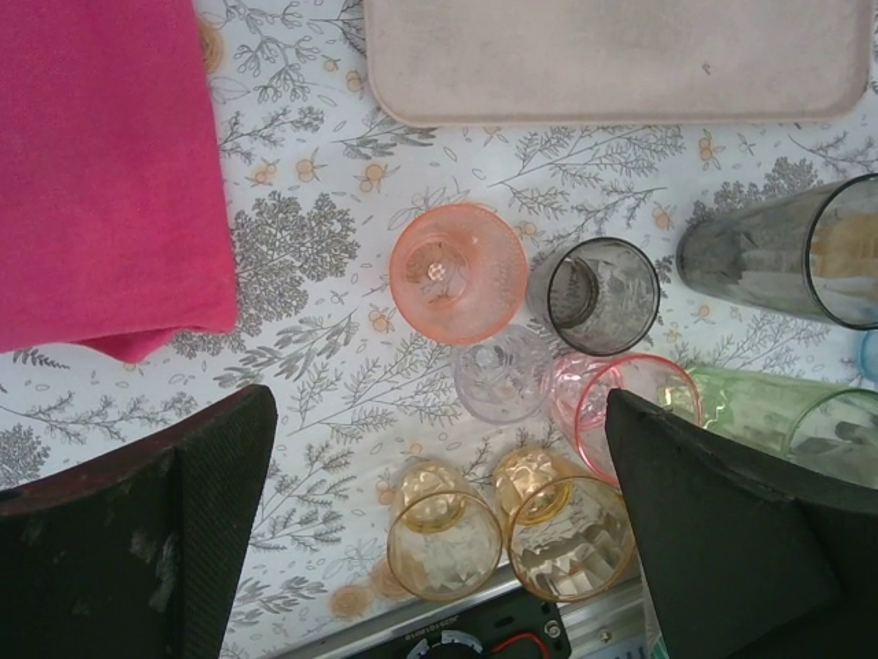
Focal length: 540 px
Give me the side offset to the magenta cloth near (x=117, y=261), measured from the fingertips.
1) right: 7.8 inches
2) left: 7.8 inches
2) left: 7.8 inches
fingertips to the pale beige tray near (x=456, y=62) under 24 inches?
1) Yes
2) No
1) Yes
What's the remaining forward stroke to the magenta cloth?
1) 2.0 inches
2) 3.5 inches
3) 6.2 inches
3) 6.2 inches
